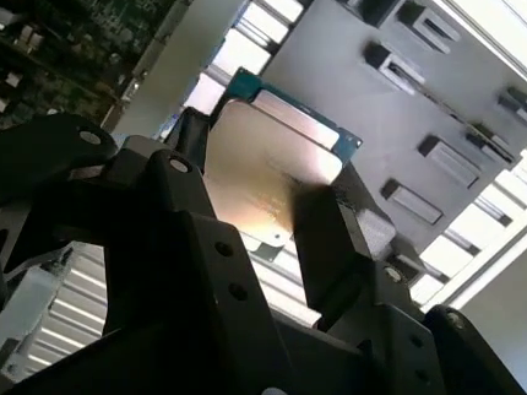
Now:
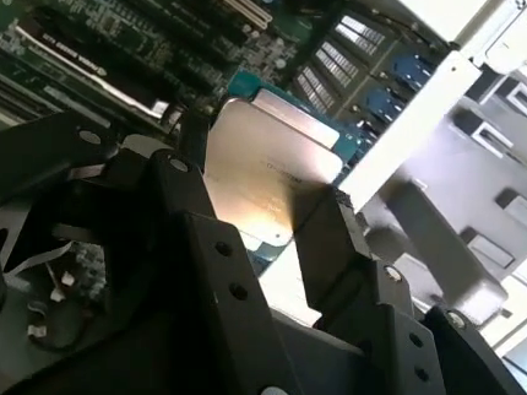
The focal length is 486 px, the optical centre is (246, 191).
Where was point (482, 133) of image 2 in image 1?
[390, 66]
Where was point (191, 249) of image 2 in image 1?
on the gripper
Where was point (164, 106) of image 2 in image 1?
[5, 15]
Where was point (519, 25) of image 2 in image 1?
out of view
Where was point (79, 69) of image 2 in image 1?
out of view
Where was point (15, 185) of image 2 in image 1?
on the gripper
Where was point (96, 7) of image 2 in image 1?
out of view
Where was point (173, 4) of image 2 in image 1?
out of view
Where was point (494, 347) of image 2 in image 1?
hidden
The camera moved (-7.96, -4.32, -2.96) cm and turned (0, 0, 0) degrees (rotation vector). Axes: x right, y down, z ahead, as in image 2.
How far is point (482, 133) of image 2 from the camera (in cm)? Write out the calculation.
In image 1: (390, 66)
Lens distortion: small
With the camera's turn undone = (390, 66) rotated by (0, 0, 0) degrees = (390, 66)
Parallax in x = 390 - 482 = -92 px
Pixels from centre = 390 - 246 = 144 px
Depth = (focal length * move right - pixels from centre * move ahead) / parallax = (486 * (-7.96) - 144 * (-2.96)) / (-92) = (-3868.56 - (-426.24)) / (-92) = -3442.32 / (-92) = 37.4 cm
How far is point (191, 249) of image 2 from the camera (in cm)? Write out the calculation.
In image 1: it moves with the camera, so can't triangulate
Depth by eye ~ 8.3 cm
